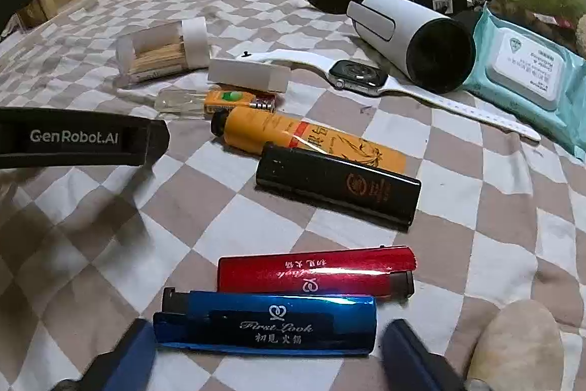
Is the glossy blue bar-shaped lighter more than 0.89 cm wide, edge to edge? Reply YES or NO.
YES
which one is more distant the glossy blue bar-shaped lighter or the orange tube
orange tube
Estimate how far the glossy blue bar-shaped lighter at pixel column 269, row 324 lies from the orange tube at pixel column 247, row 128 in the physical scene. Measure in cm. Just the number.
10.8
